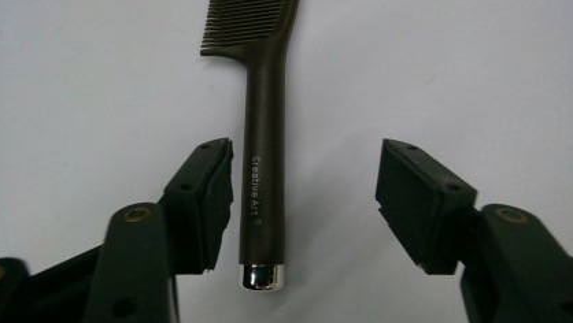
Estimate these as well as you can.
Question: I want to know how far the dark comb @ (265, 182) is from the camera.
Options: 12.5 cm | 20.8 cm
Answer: 12.5 cm

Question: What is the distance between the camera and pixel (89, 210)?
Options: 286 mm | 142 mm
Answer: 142 mm

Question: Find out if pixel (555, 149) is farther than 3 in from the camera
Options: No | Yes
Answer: Yes

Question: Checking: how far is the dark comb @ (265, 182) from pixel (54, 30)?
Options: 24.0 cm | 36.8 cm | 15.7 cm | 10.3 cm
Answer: 15.7 cm

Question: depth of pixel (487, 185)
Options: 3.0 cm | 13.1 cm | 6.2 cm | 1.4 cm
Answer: 13.1 cm

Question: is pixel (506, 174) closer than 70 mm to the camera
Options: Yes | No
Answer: No

